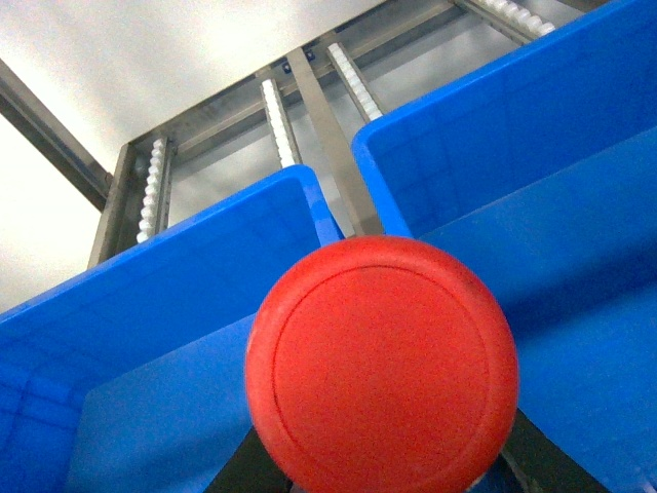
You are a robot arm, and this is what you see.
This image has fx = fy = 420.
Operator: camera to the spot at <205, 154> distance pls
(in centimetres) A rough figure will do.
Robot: Roughly 101 cm
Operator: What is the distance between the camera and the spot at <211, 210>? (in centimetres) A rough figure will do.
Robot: Roughly 38 cm
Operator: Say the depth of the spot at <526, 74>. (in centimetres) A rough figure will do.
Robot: Roughly 35 cm
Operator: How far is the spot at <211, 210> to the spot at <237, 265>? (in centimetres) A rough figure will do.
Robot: Roughly 7 cm
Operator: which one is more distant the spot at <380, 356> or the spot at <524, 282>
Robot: The spot at <524, 282>
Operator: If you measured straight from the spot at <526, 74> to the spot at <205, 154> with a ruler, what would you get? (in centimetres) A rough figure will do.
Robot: Roughly 82 cm
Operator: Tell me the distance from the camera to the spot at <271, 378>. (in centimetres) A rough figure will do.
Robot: Roughly 6 cm
